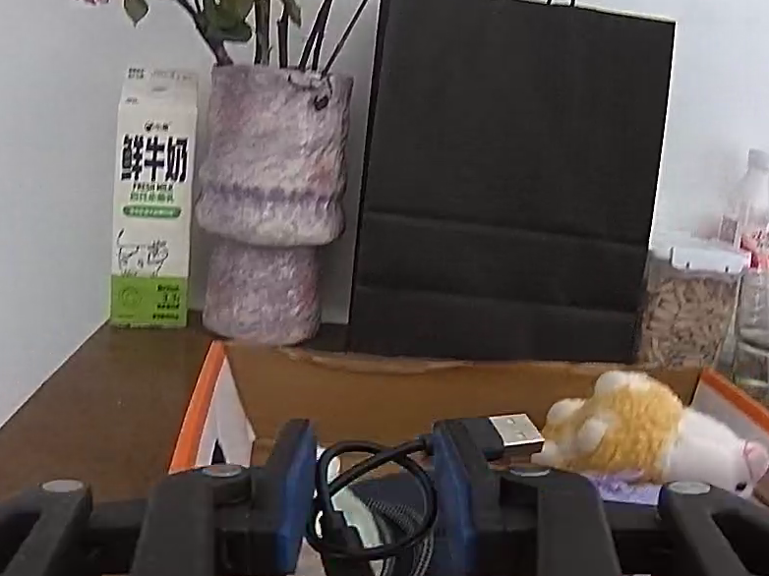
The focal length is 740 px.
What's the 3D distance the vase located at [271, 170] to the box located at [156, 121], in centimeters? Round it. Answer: Best guess: 12 centimeters.
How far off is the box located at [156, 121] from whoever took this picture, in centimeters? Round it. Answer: 62 centimeters, roughly.
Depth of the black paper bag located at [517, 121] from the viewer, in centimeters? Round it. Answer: About 61 centimeters.
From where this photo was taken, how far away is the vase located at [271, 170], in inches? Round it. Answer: 24 inches, roughly.
